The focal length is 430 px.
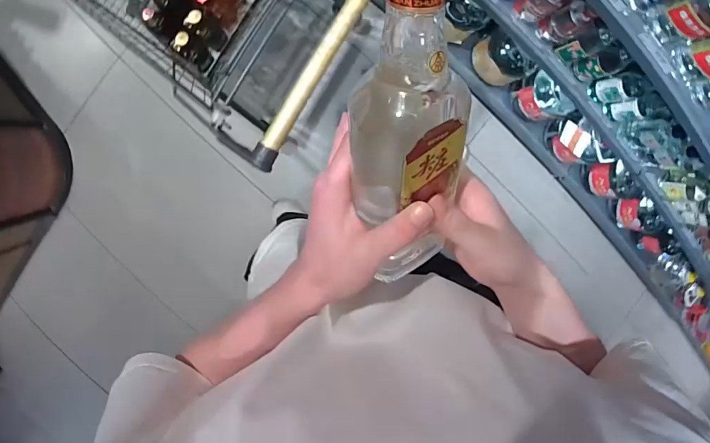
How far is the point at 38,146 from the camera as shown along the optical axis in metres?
1.185

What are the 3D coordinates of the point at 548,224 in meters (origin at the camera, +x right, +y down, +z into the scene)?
(0.731, 0.030, 1.525)

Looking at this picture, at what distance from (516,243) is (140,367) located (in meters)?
0.373

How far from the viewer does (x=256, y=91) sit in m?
1.336

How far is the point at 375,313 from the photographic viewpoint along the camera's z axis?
41.8 cm

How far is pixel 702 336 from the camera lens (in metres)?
1.414

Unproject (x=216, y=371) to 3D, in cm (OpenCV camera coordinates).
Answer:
(-13.8, 15.8, 40.7)

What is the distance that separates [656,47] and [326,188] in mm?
711

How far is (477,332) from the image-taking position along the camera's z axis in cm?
33.5

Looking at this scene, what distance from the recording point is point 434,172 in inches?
11.19

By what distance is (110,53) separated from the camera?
4.094 feet

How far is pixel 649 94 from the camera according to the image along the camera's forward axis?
0.783 metres

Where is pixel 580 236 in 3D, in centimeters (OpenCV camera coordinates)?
(86.7, 8.6, 150.3)

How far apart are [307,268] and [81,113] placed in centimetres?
141.2

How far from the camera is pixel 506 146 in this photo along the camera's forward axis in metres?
1.456

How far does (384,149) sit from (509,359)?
18.6cm
